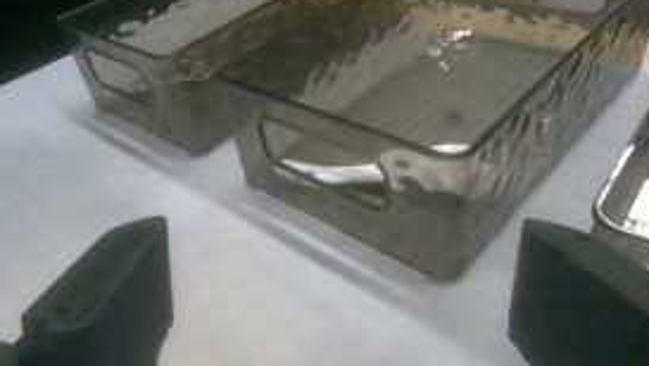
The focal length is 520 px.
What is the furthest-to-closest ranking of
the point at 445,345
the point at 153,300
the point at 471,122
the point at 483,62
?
the point at 483,62
the point at 471,122
the point at 445,345
the point at 153,300

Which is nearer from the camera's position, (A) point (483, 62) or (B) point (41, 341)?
(B) point (41, 341)

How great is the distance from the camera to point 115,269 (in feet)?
0.24

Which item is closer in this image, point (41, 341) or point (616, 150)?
point (41, 341)

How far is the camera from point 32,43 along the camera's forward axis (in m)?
0.60

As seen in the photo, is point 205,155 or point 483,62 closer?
point 205,155

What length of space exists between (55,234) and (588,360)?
31.0 cm

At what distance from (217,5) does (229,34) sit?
0.19 m

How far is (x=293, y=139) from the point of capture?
0.27 meters

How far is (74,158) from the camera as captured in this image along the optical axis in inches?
14.71

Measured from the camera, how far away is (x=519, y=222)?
27.7cm

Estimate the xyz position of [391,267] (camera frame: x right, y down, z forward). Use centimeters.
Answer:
(3.3, 4.3, 26.2)

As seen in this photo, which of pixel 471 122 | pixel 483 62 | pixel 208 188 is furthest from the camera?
pixel 483 62

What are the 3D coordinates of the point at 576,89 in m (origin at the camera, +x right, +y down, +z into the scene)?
(0.132, -0.049, 0.282)

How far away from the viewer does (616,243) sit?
16.7 centimetres

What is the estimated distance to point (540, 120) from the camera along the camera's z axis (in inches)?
9.97

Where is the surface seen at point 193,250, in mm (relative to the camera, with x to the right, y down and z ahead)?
(-74, 38, 286)

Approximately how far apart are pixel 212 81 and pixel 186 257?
12.4 cm

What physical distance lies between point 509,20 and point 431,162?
276mm

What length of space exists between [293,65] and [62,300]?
0.913ft

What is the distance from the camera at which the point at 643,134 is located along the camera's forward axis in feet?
0.67

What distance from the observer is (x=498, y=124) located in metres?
0.22

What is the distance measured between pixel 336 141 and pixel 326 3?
19.9 cm
